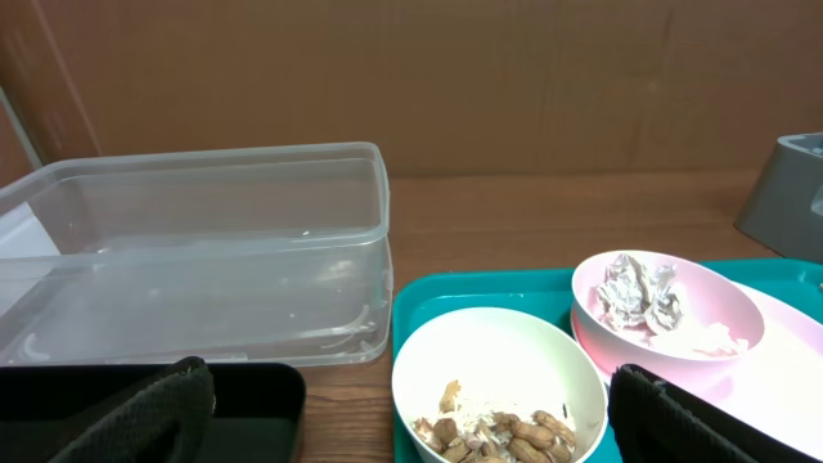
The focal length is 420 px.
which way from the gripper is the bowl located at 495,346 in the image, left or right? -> right
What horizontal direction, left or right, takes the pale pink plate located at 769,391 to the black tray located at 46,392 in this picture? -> left
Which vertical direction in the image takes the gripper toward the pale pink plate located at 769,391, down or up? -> down
